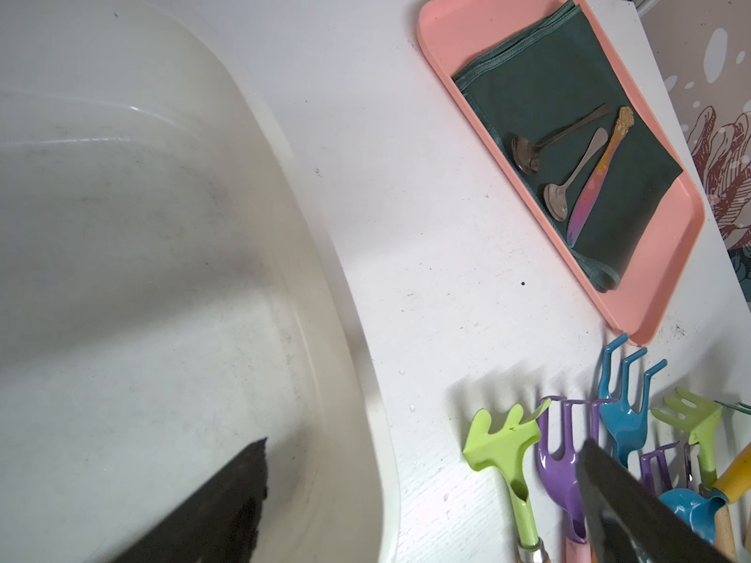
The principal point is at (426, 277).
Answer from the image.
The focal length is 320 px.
Tell me the x, y, z offset in inches from the gripper's fingertips to the yellow handle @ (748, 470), along camera axes x right, y down, z forward.
(12.4, 4.9, 8.2)
